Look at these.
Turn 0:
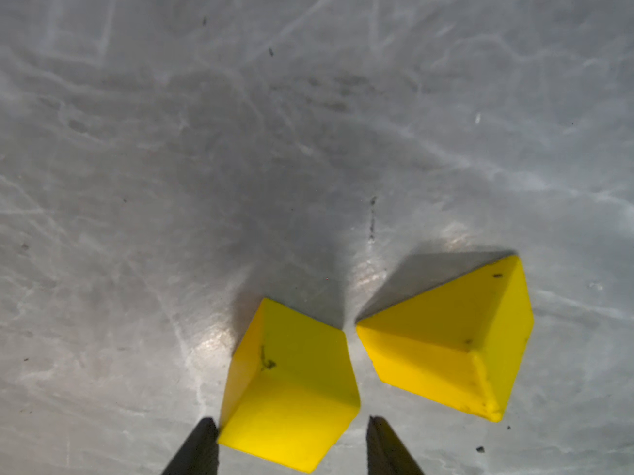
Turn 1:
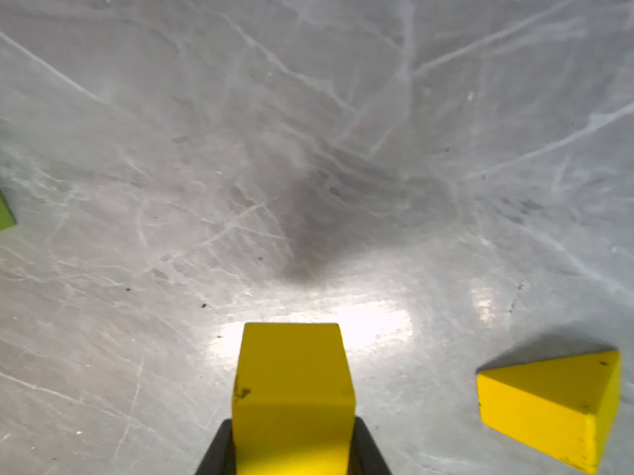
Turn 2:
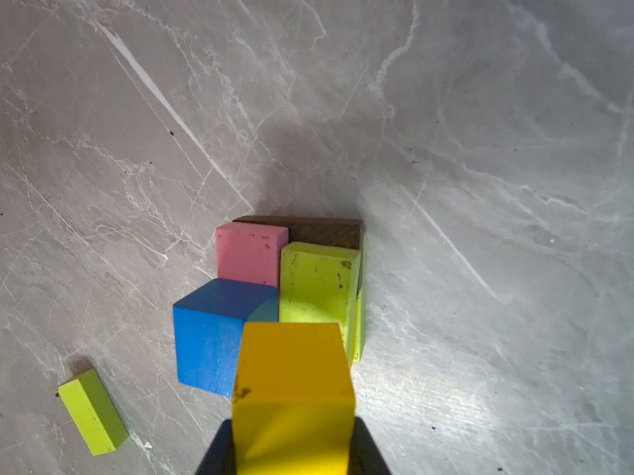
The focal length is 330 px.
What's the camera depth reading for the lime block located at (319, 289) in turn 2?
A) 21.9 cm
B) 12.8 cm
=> B) 12.8 cm
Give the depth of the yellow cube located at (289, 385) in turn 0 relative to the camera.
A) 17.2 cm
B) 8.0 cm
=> B) 8.0 cm
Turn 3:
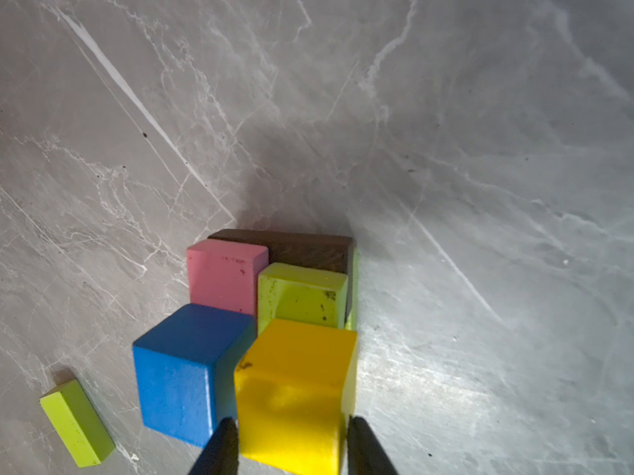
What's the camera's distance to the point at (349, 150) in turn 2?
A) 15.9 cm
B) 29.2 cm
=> A) 15.9 cm
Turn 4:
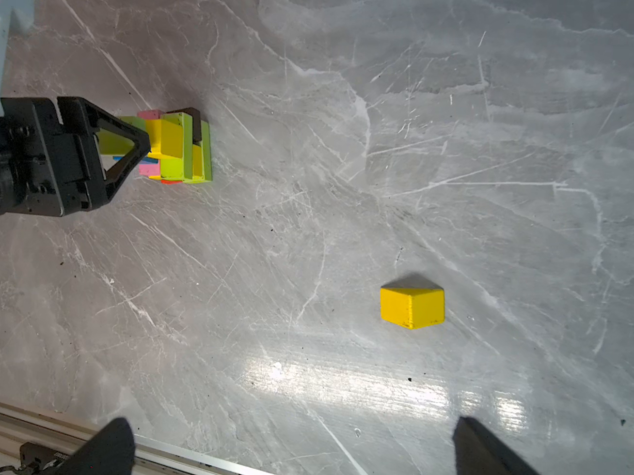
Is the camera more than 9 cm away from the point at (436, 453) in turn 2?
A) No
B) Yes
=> B) Yes
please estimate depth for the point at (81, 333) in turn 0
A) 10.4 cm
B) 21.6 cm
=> A) 10.4 cm
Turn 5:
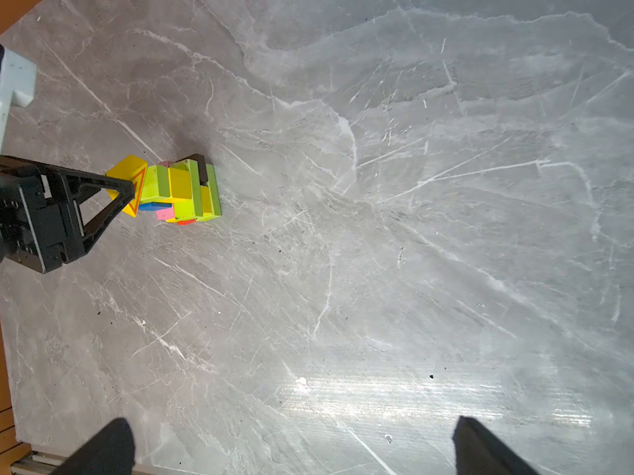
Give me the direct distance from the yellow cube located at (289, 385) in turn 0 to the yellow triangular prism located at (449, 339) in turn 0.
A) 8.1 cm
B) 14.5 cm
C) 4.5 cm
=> C) 4.5 cm
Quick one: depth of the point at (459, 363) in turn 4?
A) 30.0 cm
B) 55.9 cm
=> A) 30.0 cm
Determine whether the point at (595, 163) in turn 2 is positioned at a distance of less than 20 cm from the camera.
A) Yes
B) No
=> A) Yes
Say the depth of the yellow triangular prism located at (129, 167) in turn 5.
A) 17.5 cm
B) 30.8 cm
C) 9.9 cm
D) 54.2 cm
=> B) 30.8 cm
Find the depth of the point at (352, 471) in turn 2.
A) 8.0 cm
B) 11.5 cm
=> A) 8.0 cm
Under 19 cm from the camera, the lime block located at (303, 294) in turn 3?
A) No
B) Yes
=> B) Yes
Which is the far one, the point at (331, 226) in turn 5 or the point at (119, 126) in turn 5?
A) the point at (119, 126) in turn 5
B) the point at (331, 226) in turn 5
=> A) the point at (119, 126) in turn 5
